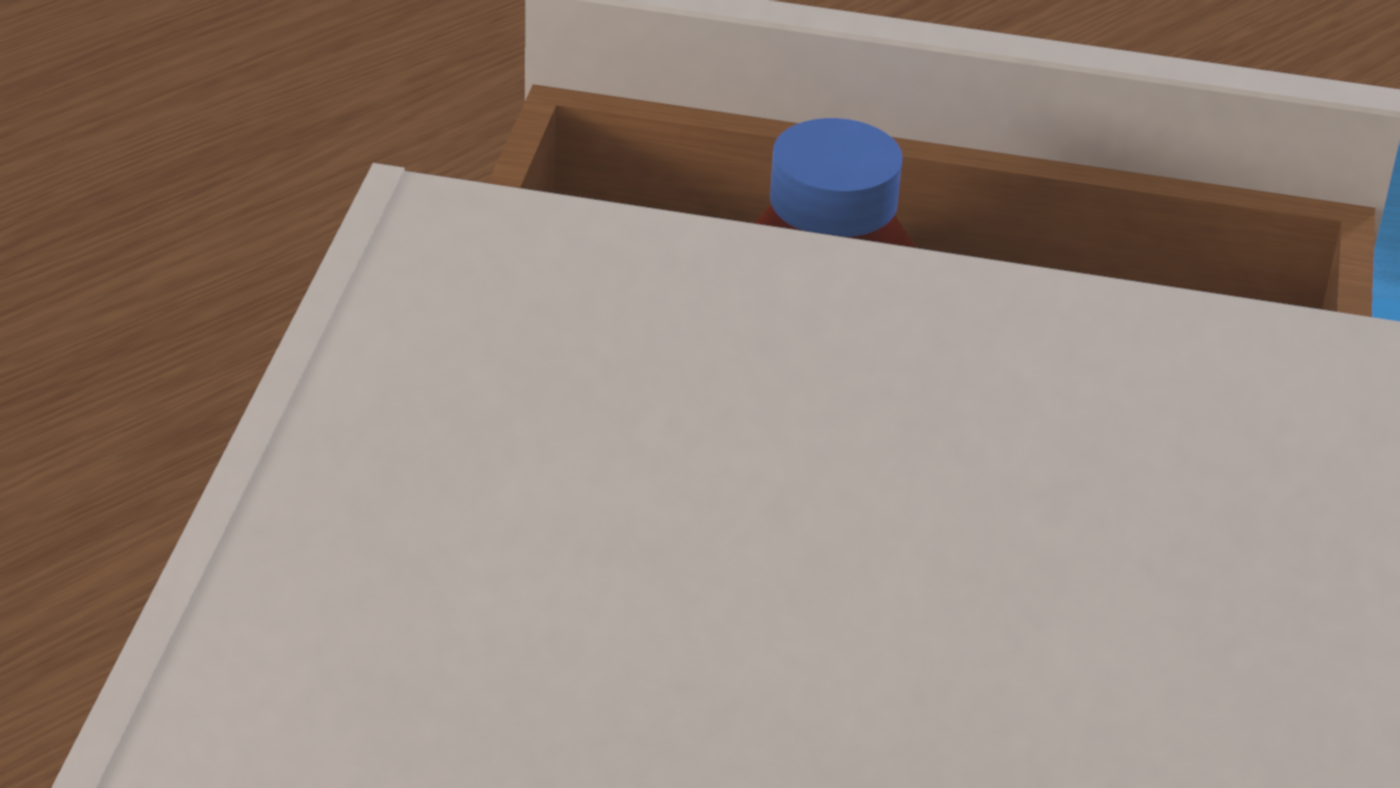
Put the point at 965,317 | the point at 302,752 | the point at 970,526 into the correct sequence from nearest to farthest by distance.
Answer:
the point at 302,752 < the point at 970,526 < the point at 965,317

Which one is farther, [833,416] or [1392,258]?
[1392,258]

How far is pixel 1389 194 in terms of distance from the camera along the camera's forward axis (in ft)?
3.822

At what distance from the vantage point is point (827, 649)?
53.2cm

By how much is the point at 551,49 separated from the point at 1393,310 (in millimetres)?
516

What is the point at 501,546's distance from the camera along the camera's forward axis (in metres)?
0.550

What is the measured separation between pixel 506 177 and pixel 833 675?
221mm

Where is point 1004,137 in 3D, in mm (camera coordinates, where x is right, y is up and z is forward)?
(75, 63, 723)

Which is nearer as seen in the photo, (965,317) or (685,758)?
(685,758)

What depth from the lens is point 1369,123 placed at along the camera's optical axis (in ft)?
2.298

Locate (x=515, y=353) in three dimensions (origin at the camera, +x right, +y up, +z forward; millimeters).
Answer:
(-38, 8, 596)

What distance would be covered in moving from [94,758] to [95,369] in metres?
2.011

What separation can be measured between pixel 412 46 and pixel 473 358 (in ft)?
7.636

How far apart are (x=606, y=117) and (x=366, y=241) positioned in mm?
126

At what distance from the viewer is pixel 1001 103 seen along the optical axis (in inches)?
28.24

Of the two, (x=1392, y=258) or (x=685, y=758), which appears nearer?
(x=685, y=758)

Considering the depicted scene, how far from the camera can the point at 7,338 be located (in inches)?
98.33

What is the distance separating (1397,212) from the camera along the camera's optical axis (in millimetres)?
1164

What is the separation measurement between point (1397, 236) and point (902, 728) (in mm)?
700

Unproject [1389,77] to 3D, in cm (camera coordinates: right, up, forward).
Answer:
(68.8, 31.6, 291.8)

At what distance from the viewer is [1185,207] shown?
716 millimetres

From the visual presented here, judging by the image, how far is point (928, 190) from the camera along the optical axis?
72.8 cm

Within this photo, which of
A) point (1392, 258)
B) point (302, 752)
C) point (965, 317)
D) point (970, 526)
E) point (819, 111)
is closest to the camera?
point (302, 752)
